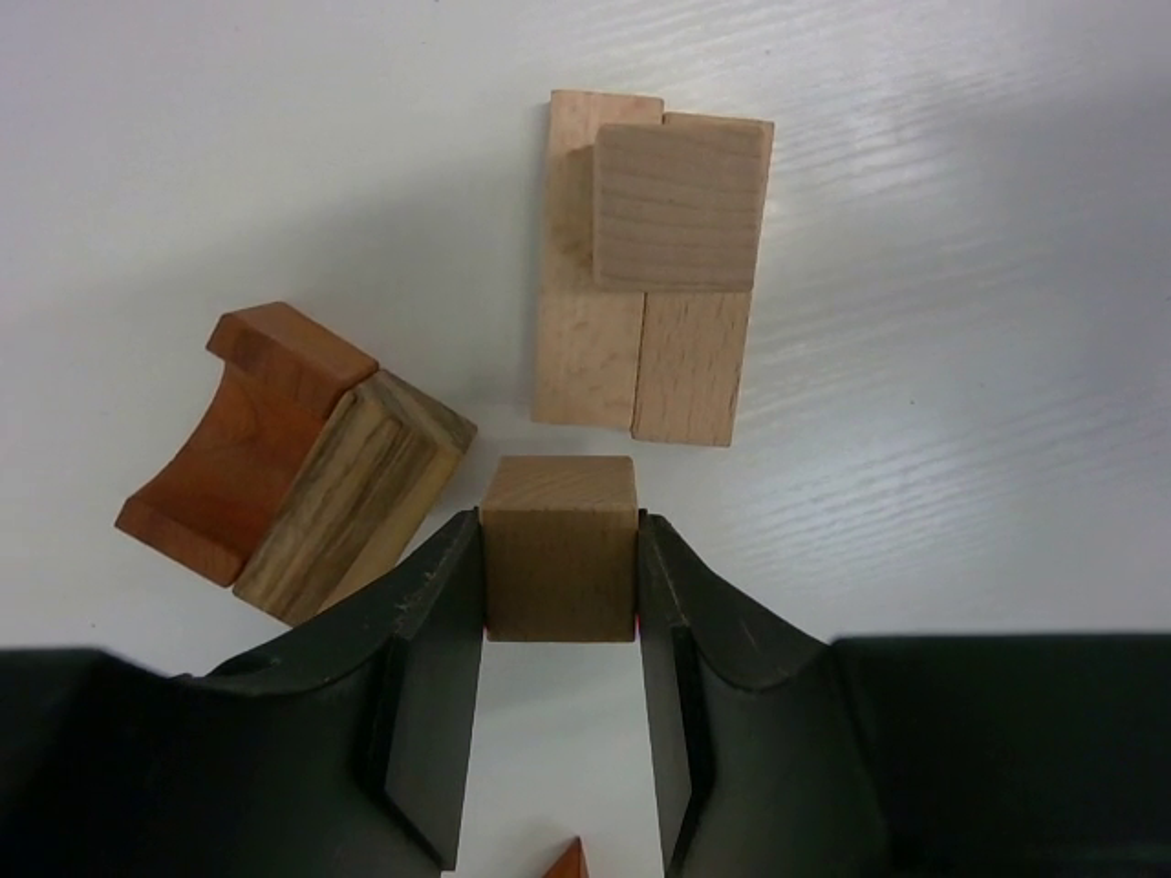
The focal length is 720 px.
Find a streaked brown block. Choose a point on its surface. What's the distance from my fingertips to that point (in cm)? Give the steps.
Where the fingertips would meet: pixel (559, 529), depth ≈ 14.9 cm
Streaked brown block: pixel (558, 516), depth ≈ 13.3 cm
Ahead = object depth - fingertip depth = 13.3 - 14.9 = -1.6 cm
Right of the fingertips ≈ 0.1 cm
Down from the fingertips ≈ -0.4 cm
Total distance = sqrt(ahead^2 + right^2 + down^2) = sqrt((-1.6)^2 + 0.1^2 + (-0.4)^2) = 1.7 cm
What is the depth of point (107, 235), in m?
0.17
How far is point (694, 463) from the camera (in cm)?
19.0
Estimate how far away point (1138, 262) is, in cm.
17.6
